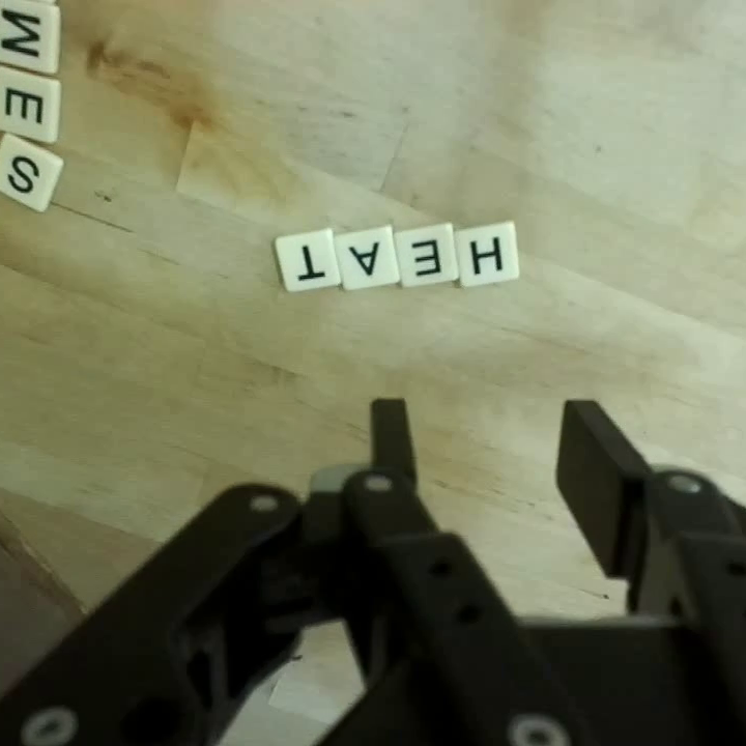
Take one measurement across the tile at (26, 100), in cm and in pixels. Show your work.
Physical size ≈ 1.8 cm
Endpoints: (18, 134), (33, 75)
Apparent size = √((33 − 18)² + (134 − 75)²) = 61 px
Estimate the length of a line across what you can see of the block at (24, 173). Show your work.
Physical size ≈ 1.8 cm
Endpoints: (13, 198), (37, 146)
Apparent size = √((37 − 13)² + (198 − 146)²) = 57 px
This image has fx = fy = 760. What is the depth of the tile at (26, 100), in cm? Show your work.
Depth = focal length × physical size / apparent size = 760 × 1.8 / 61 = 22.4 cm
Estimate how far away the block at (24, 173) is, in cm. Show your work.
Depth = focal length × physical size / apparent size = 760 × 1.8 / 57 = 24.0 cm
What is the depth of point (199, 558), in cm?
10.6
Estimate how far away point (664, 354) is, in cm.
25.6
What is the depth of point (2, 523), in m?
0.308
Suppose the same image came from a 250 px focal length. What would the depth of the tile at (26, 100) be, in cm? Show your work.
Depth = focal length × physical size / apparent size = 250 × 1.8 / 61 = 7.4 cm
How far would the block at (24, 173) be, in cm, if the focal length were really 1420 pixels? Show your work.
Depth = focal length × physical size / apparent size = 1420 × 1.8 / 57 = 44.8 cm
